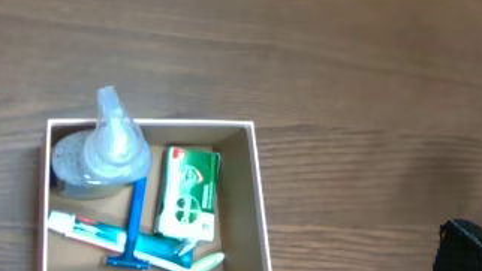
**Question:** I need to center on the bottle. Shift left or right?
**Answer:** left

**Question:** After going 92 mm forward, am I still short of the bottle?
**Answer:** Yes.

